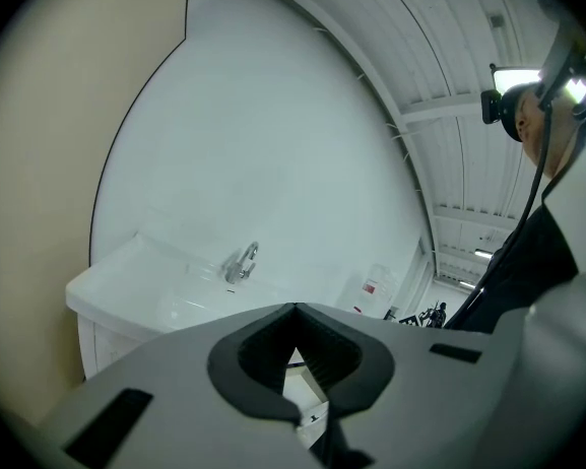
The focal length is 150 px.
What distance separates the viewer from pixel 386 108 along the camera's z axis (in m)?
1.243

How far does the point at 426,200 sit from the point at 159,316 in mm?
3312

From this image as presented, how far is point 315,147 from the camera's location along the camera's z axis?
0.943 meters

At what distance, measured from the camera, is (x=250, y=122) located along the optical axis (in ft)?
2.311

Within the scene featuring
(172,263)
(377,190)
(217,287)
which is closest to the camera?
(172,263)

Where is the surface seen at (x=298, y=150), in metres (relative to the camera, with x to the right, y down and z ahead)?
(0.031, -0.522, 0.886)

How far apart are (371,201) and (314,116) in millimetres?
921

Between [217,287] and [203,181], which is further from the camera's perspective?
[217,287]

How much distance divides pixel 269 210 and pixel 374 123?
1.395 metres

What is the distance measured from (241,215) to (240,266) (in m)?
0.269

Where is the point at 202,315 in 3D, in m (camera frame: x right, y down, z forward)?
(-0.502, 0.453, 0.736)

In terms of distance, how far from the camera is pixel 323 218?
1.100 metres

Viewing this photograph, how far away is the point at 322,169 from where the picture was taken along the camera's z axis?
1.008 metres

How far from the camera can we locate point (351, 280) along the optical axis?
1.464 m

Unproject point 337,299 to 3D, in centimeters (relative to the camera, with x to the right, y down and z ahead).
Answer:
(43.1, 63.7, 140.4)

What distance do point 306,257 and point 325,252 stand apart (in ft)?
0.605

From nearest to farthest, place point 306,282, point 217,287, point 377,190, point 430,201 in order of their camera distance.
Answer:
point 217,287
point 306,282
point 377,190
point 430,201

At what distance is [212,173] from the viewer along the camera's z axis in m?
0.676

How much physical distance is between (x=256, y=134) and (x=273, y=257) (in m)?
0.724

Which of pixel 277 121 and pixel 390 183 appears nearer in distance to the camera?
pixel 277 121

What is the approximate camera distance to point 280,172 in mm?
859

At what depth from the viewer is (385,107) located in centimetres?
124.0

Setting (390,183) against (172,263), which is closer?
(172,263)
